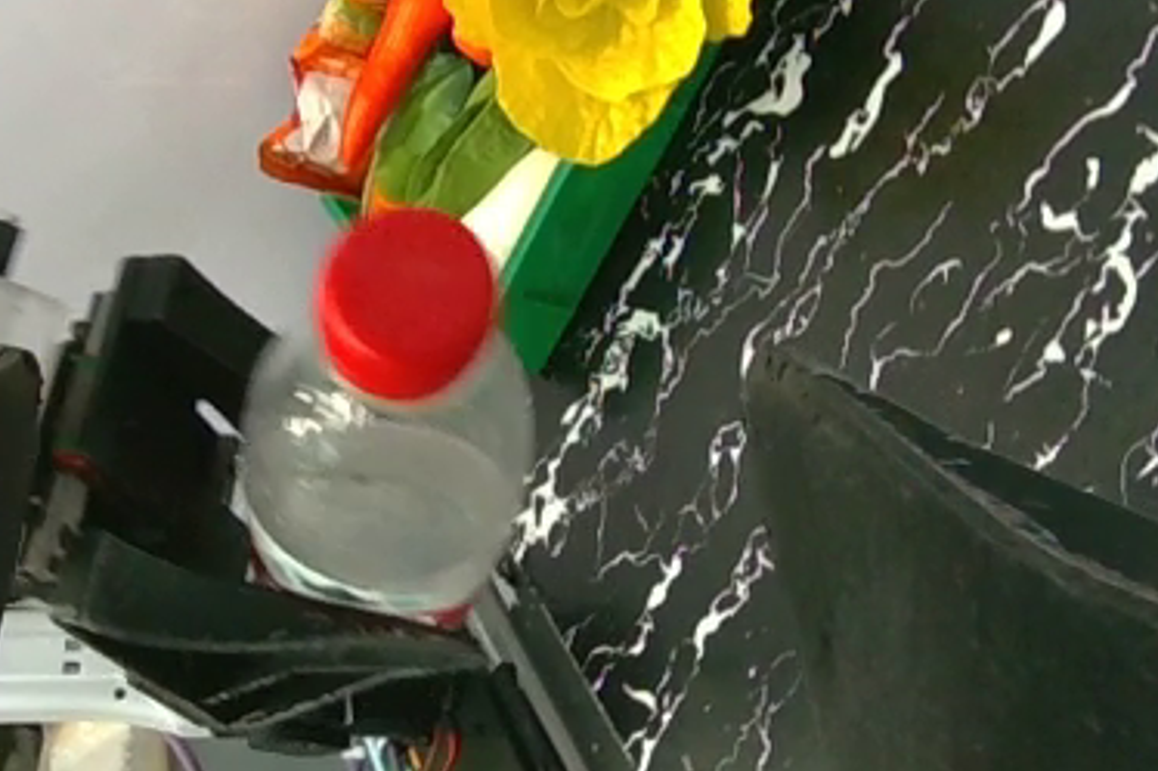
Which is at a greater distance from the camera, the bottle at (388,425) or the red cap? The bottle.
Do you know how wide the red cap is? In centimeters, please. About 3.0 cm.
